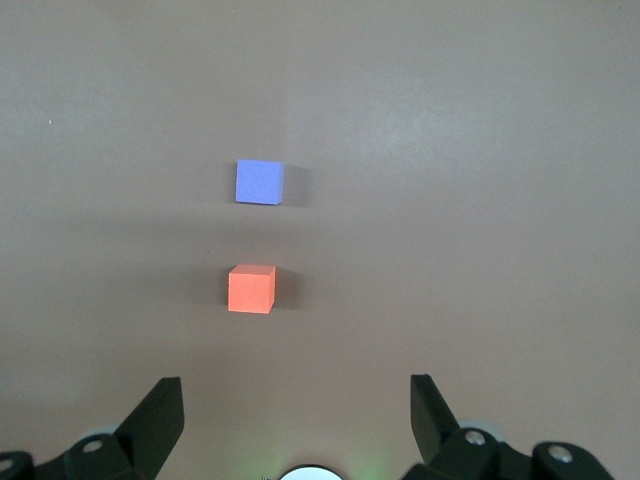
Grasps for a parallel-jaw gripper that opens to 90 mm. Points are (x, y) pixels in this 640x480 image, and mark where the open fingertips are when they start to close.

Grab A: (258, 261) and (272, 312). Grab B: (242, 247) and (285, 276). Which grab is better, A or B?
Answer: A

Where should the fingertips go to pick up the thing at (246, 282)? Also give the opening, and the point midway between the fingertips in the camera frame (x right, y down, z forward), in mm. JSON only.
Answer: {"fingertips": [[226, 287], [280, 284]], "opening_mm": 87, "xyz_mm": [-109, 70, 612]}

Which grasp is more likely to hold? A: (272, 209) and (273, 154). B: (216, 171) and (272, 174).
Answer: A

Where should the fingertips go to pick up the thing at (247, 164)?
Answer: [[234, 179], [290, 184]]

